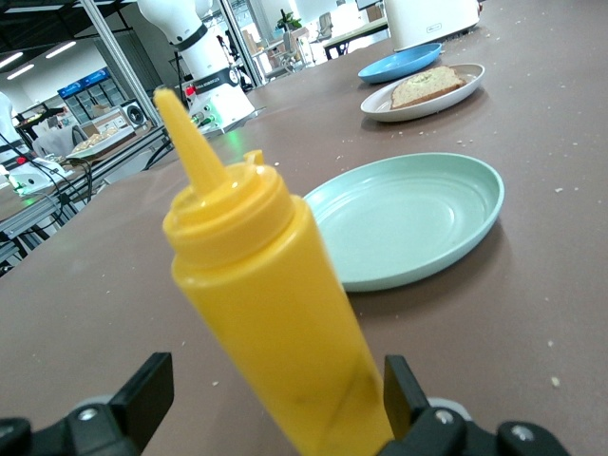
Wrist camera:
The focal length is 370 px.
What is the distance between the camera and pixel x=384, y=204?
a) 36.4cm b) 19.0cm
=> a
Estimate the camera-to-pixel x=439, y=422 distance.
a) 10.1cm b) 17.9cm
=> a
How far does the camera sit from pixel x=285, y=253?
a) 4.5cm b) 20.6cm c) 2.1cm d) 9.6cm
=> d
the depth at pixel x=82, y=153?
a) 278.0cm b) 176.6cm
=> b
